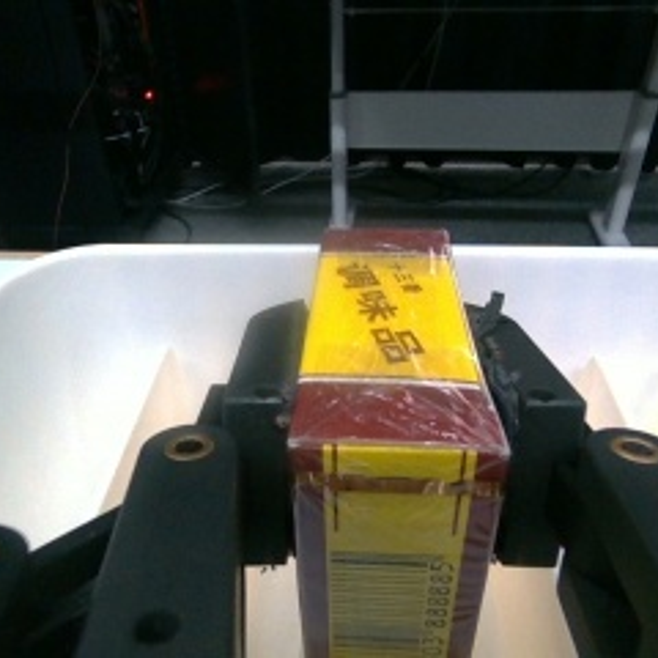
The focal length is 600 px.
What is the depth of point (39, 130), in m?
1.40
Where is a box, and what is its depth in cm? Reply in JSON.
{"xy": [396, 431], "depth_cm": 6.3}
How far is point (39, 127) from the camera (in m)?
1.40
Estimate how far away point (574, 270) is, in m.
0.17
